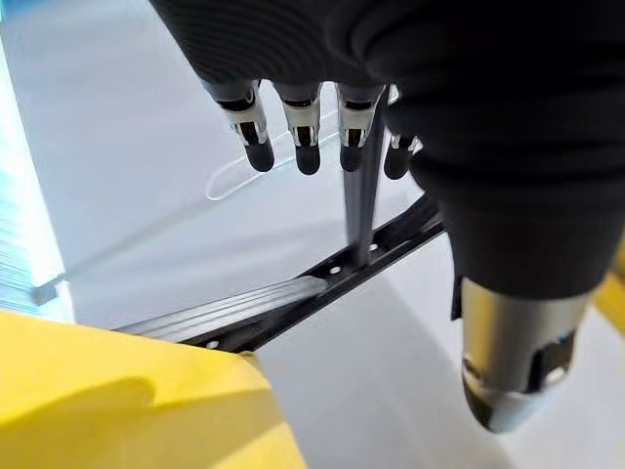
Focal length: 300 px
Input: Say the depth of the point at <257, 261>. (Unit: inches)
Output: roughly 27.8 in
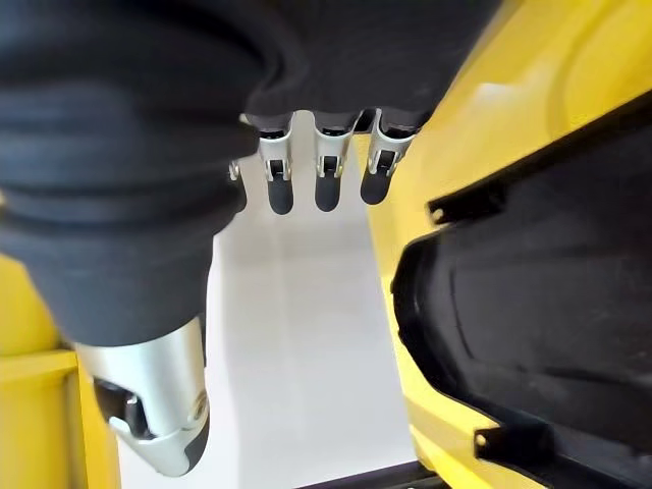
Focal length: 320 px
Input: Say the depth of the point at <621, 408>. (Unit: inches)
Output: roughly 4.7 in
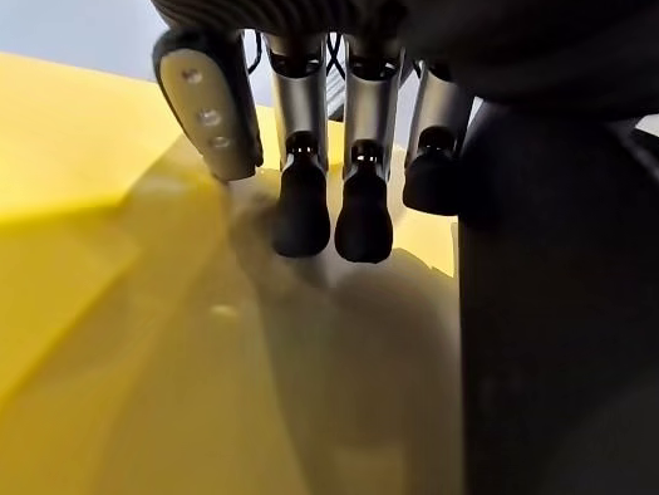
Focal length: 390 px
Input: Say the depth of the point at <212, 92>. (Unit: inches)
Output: roughly 3.4 in
